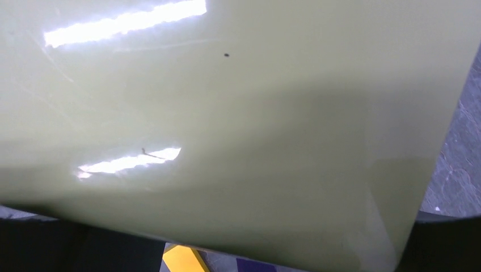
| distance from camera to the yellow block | 21.8 centimeters. |
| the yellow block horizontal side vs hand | Left. |
